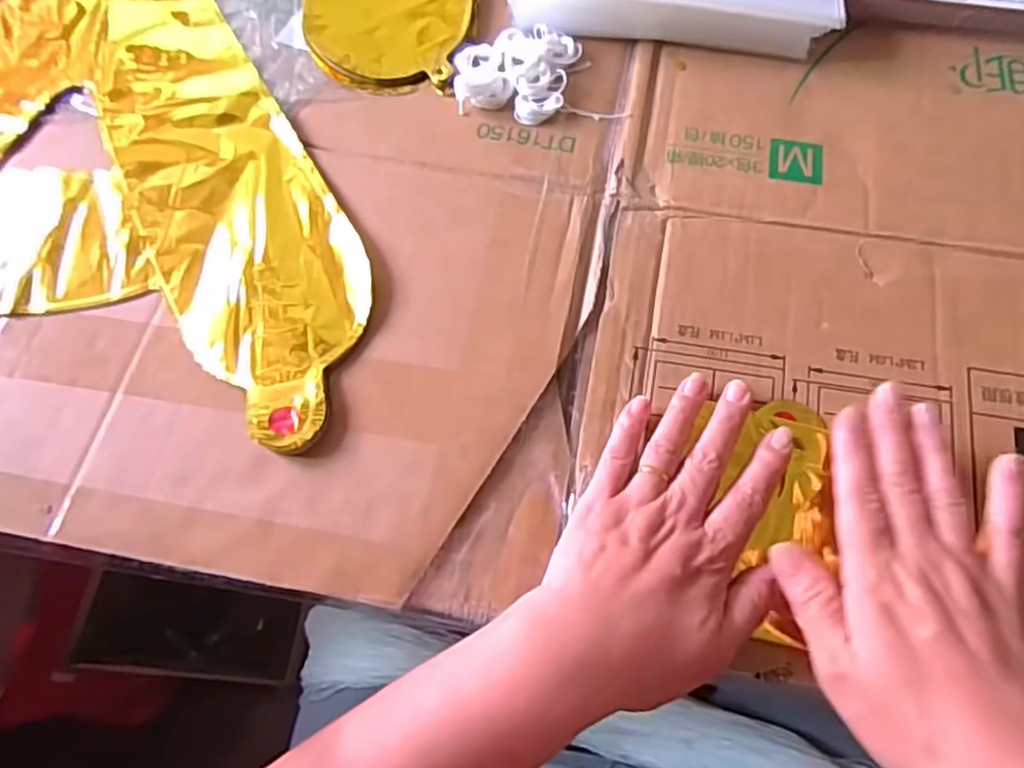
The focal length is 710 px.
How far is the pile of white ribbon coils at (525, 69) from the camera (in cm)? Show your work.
Edge pixels: (452, 59), (581, 59)
Real size ≈ 8.5 cm
Size in the image = 581 − 452 = 129 px
Depth = focal length × real size ÷ size in the image = 710 × 8.5 ÷ 129 = 46.8 cm
